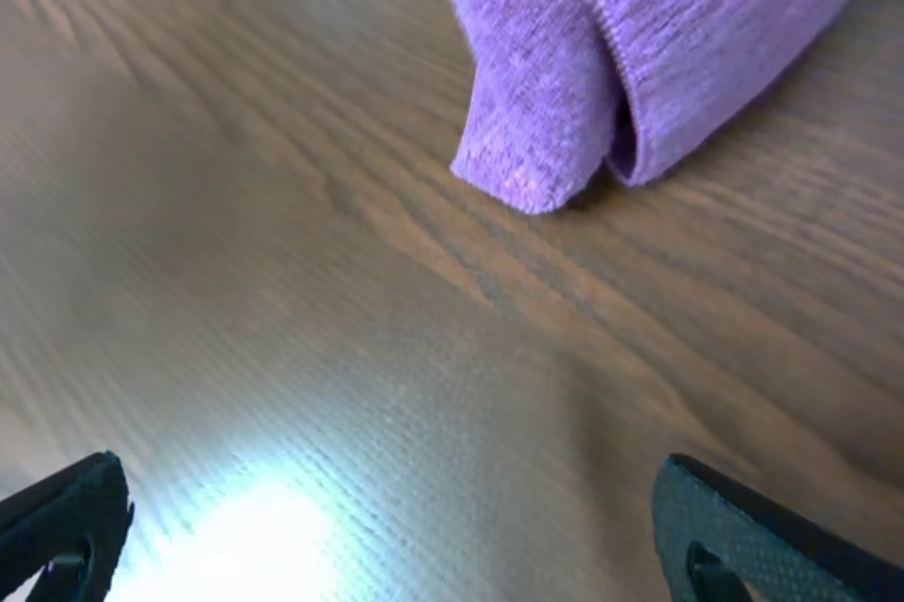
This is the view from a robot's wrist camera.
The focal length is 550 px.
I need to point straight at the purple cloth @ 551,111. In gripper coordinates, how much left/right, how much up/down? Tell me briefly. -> You'd move 2.2 inches right and 2.1 inches up.
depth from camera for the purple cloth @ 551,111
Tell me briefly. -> I'd estimate 7.3 inches.
